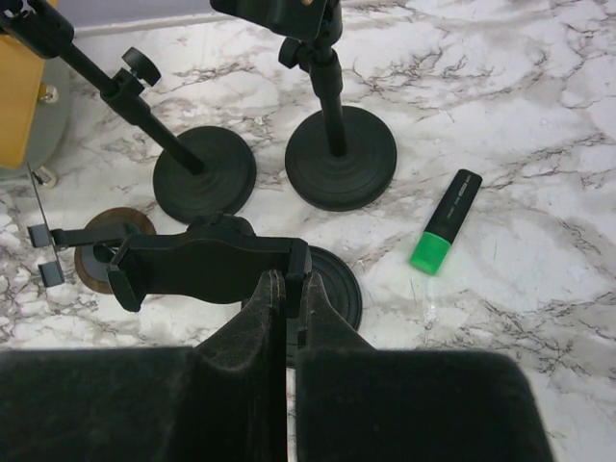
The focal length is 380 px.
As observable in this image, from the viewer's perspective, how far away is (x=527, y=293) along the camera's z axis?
1.076 ft

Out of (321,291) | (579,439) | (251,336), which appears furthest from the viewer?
(579,439)

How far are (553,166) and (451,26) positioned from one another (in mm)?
191

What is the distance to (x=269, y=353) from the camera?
0.281 feet

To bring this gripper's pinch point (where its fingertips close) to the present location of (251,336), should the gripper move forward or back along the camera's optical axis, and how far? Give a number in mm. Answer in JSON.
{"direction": "back", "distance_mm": 64}

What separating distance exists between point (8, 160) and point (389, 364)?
0.402 metres

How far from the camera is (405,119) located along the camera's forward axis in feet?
1.280

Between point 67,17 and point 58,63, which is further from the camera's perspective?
point 67,17

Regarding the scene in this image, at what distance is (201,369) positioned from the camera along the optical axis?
4.0 centimetres

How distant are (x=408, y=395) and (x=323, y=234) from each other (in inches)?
13.40

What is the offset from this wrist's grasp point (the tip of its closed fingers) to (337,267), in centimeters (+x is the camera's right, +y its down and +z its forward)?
(3.0, 1.1, 19.8)

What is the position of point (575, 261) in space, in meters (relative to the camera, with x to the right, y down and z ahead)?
(0.233, 0.024, 0.329)

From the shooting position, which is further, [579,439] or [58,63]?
[58,63]

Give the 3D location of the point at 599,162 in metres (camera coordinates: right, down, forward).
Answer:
(0.269, -0.067, 0.348)

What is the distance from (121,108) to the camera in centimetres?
27.8

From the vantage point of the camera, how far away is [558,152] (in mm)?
356

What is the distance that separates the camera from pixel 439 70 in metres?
0.399

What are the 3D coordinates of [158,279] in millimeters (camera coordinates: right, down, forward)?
(-62, 19, 152)

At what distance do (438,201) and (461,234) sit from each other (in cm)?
3.8

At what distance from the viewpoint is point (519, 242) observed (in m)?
0.340

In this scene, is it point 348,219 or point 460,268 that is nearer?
point 460,268

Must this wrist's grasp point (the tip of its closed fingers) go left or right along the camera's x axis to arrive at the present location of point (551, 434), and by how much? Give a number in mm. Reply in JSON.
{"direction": "right", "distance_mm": 24}

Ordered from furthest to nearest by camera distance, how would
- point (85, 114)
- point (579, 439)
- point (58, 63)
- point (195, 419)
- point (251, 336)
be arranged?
point (85, 114)
point (58, 63)
point (579, 439)
point (251, 336)
point (195, 419)

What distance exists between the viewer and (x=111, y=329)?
38.0 cm

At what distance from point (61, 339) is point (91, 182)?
174 millimetres

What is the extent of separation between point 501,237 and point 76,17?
1.907 feet

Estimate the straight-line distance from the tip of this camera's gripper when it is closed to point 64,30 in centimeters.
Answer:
20.8
